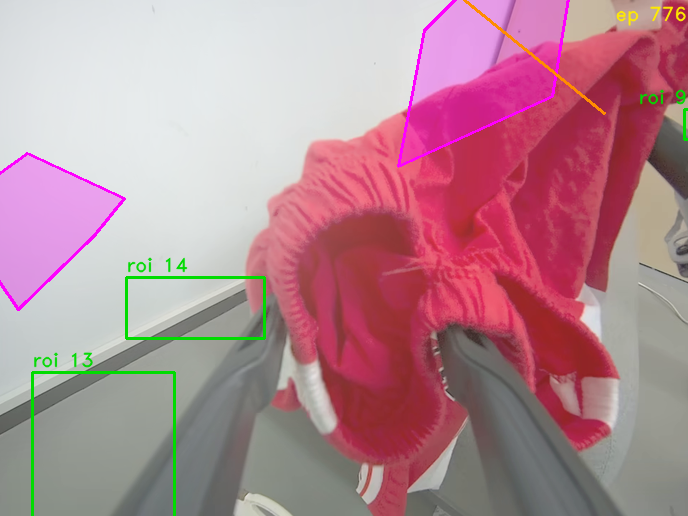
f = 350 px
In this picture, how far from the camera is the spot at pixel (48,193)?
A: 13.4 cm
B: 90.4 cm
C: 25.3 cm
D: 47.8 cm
D
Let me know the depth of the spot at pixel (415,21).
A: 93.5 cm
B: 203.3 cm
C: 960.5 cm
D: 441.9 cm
A
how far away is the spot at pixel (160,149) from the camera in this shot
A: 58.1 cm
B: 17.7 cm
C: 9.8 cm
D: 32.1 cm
A
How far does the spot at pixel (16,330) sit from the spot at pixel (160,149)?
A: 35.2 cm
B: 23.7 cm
A
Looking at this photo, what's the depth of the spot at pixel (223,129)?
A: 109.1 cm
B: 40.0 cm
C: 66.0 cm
C
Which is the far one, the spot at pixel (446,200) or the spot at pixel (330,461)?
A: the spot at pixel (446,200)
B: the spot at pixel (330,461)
B
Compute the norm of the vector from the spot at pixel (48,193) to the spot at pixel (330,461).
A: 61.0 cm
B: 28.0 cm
A
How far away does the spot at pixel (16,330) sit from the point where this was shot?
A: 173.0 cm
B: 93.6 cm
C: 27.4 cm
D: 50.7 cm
D
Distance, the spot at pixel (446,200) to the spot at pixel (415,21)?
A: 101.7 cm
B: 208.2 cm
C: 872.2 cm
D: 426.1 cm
A
